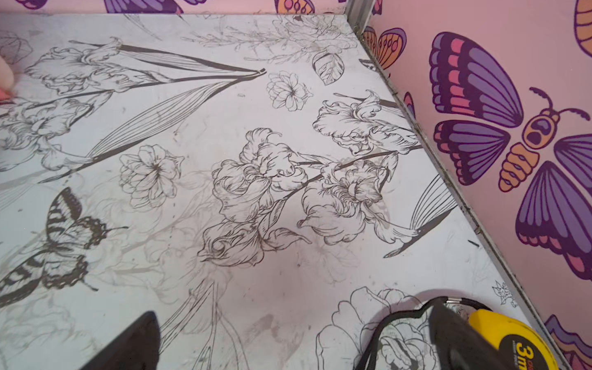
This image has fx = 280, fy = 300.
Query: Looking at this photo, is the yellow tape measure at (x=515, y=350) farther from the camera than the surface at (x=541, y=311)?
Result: nope
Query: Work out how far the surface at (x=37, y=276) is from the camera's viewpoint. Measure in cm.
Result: Maybe 20.1 centimetres.
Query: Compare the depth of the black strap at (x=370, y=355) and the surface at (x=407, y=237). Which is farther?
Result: The surface at (x=407, y=237).
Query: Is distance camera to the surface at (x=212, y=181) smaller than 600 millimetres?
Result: yep
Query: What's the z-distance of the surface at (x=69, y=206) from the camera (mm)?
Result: Approximately 227 millimetres.
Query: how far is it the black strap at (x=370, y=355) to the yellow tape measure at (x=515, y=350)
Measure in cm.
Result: Just about 10.4 centimetres.
